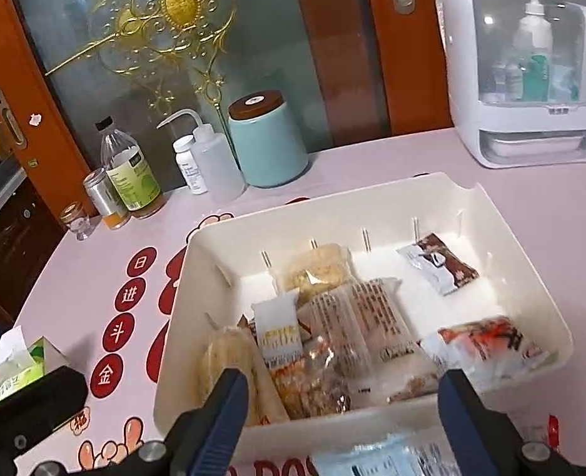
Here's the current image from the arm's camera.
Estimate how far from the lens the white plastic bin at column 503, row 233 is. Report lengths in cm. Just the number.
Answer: 30.6
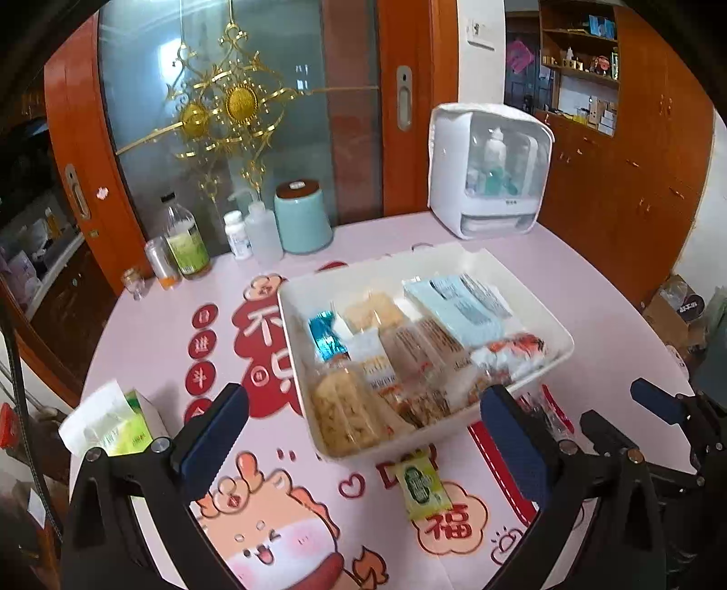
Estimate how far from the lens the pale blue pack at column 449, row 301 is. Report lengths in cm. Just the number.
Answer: 36.2
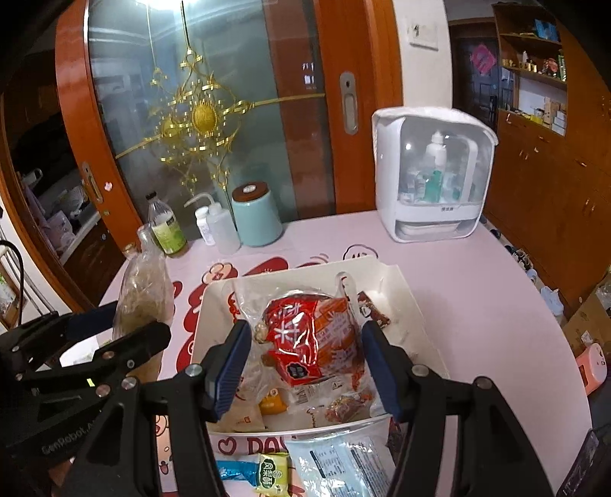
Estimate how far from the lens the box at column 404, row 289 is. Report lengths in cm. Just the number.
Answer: 32.2
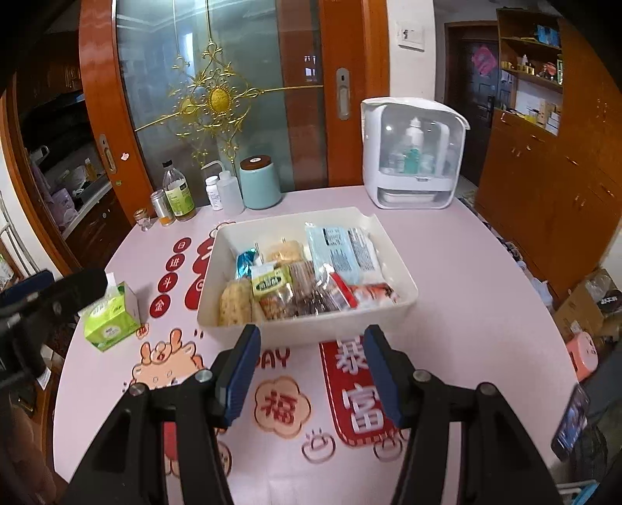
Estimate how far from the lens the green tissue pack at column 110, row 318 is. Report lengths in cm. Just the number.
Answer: 32.6
